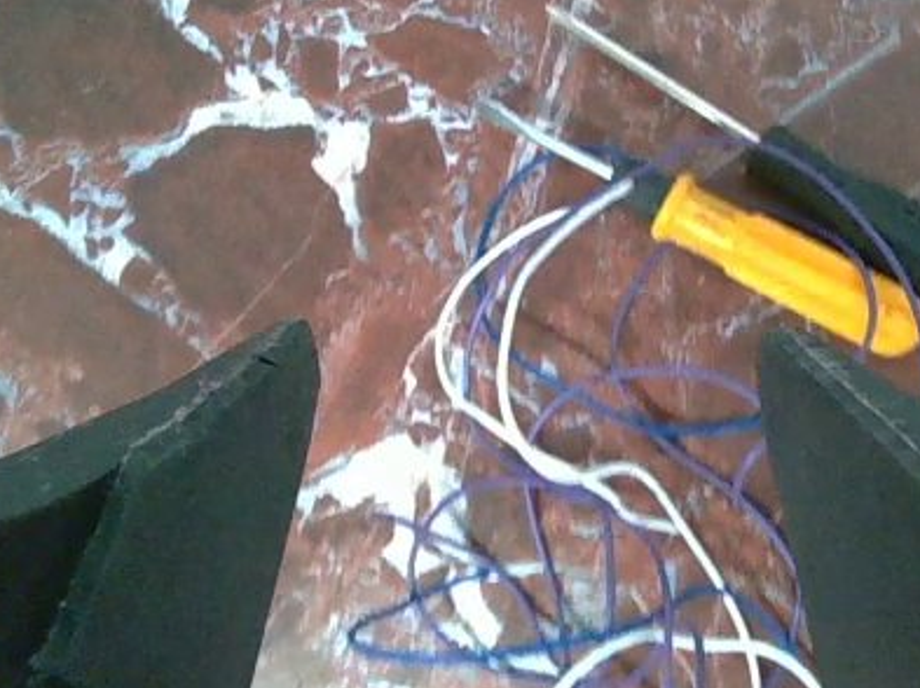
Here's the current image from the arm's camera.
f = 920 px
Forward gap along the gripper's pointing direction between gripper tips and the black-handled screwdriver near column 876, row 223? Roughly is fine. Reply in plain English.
The axial distance from the jaws to the black-handled screwdriver near column 876, row 223 is 7 centimeters.

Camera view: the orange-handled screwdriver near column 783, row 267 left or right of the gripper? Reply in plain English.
Relative to my fingers, the orange-handled screwdriver near column 783, row 267 is on my right.

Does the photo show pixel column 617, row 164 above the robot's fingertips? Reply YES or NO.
YES.

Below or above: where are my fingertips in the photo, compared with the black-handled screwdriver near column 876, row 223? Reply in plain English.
In the photo, the fingertips are below the black-handled screwdriver near column 876, row 223.

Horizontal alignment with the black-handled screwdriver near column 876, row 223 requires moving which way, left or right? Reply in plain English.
To center on the black-handled screwdriver near column 876, row 223, the arm must translate right.

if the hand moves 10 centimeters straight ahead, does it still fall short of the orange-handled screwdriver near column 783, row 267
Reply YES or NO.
NO

